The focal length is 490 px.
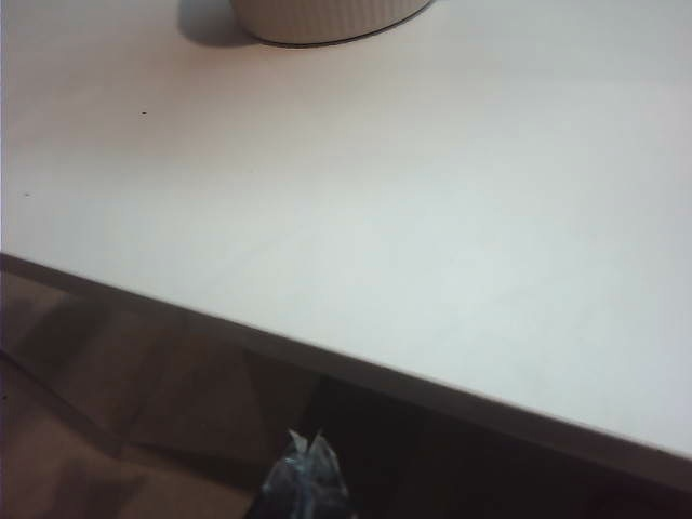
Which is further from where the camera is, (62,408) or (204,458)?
(62,408)

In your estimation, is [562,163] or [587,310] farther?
[562,163]

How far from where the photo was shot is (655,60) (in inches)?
12.01

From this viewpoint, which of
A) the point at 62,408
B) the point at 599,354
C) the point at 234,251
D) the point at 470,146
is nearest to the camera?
the point at 599,354

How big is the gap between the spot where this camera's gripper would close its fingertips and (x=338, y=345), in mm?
108

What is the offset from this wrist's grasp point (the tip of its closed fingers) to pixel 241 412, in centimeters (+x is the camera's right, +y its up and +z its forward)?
(-23.0, -29.7, 97.0)

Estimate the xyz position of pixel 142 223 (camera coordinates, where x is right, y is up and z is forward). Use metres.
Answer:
(-0.120, 0.020, 0.282)

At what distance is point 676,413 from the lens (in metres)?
0.164

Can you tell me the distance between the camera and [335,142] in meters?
0.304

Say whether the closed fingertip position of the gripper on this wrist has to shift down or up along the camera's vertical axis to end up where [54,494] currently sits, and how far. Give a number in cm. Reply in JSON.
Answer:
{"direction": "down", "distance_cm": 45.5}

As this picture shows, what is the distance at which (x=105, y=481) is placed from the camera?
1018mm

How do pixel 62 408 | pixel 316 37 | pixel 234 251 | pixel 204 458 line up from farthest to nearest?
1. pixel 62 408
2. pixel 204 458
3. pixel 316 37
4. pixel 234 251

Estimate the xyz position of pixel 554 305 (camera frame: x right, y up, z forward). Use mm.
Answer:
(82, -19, 200)

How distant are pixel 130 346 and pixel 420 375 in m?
1.227

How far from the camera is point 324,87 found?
1.159 feet

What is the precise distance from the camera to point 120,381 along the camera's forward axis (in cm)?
118.0

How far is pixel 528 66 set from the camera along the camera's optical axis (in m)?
0.325

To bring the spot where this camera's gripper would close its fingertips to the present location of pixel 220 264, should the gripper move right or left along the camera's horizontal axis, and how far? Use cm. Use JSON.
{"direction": "left", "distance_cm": 5.8}

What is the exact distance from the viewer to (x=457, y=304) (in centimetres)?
20.8

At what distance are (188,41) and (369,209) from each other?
302mm

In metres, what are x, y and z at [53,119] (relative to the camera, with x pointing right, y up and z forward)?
(-0.236, 0.109, 0.390)

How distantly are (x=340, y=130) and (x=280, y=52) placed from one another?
0.136 meters

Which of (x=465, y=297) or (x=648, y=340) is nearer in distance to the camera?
(x=648, y=340)

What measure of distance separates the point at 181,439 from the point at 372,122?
0.951 meters

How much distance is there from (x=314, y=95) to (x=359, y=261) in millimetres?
165

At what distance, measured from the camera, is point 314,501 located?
0.083 m

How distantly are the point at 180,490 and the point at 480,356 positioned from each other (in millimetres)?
972
